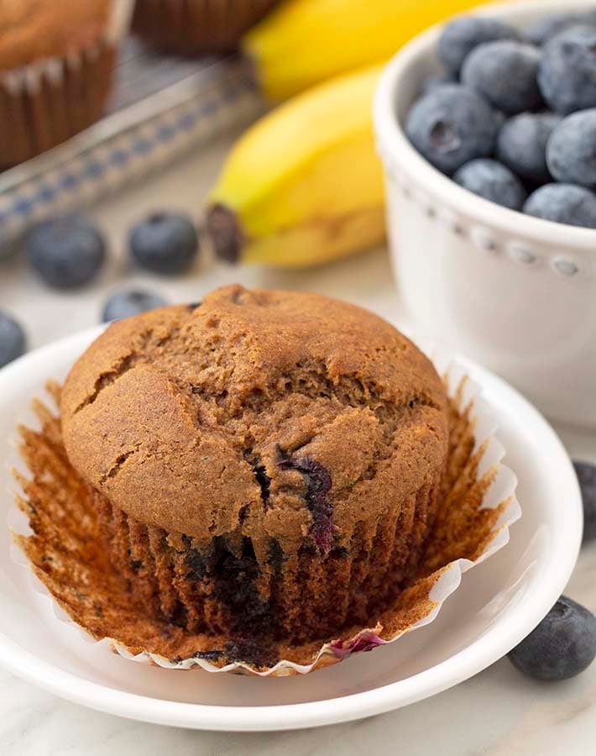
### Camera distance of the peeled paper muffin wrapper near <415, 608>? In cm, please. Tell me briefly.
I'd estimate 28.1 centimeters.

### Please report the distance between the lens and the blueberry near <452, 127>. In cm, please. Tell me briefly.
Approximately 32.7 centimeters.

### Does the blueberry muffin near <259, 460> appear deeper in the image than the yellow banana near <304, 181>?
No

